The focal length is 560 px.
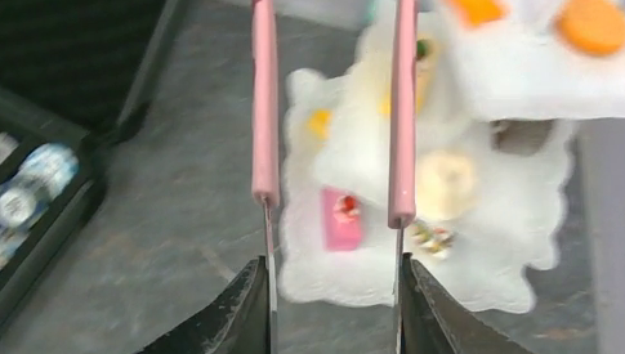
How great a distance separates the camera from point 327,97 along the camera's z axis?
0.584 metres

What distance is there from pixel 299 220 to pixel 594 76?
0.284 m

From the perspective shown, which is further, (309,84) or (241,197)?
(309,84)

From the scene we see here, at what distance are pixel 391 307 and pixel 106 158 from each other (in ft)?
0.981

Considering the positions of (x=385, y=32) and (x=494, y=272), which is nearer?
(x=385, y=32)

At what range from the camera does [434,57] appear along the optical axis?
0.440 m

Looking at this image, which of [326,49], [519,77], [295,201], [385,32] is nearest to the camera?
[519,77]

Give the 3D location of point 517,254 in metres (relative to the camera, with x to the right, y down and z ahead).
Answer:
(0.153, 0.057, 0.403)

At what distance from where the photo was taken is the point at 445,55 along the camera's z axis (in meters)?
0.444

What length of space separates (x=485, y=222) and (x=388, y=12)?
0.643ft

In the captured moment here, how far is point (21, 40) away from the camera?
1.596 feet

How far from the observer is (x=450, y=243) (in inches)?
20.36

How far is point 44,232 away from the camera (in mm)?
440

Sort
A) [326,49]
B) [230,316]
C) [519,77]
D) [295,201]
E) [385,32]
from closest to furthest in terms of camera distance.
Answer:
[230,316]
[519,77]
[385,32]
[295,201]
[326,49]

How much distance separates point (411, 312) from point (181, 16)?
0.409 m

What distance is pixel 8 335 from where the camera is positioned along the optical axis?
448 millimetres

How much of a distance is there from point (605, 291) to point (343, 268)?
0.977 feet

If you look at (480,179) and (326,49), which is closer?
(480,179)

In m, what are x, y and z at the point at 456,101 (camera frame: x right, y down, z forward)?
(0.116, -0.061, 0.445)

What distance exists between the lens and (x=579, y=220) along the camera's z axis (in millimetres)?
602

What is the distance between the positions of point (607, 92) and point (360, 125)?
176mm

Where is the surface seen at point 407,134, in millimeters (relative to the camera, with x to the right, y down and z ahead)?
(25, -11, 144)

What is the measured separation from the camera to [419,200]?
0.401m
